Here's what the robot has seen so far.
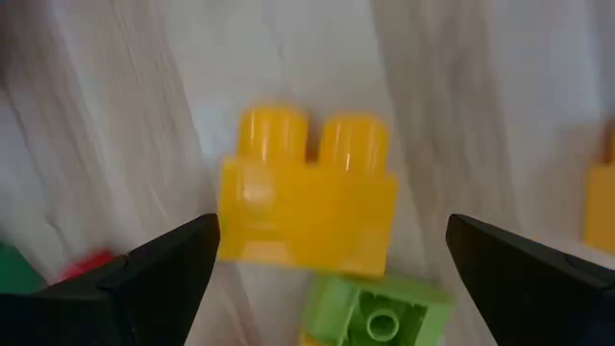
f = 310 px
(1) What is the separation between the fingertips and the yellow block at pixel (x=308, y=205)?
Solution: 14 millimeters away.
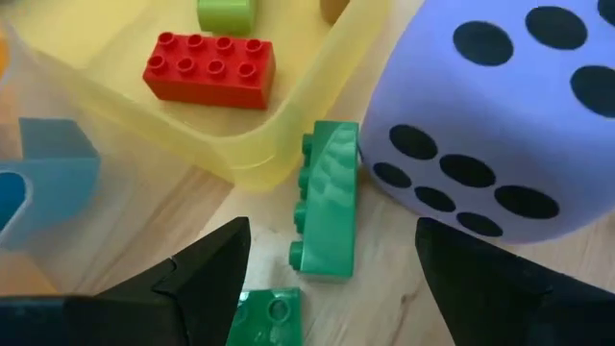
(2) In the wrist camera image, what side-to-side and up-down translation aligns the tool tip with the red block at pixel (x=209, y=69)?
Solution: Move 62 millimeters left and 52 millimeters up.
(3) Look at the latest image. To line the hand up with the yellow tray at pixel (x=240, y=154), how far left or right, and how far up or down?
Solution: Roughly 33 millimeters left and 27 millimeters up.
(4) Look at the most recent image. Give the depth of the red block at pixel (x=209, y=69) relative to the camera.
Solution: Its depth is about 159 millimeters.
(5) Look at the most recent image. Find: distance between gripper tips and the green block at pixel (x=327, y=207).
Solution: About 13 millimeters.
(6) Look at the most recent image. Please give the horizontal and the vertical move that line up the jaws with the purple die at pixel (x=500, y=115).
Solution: 39 millimeters right and 43 millimeters up to line up with the purple die at pixel (x=500, y=115).
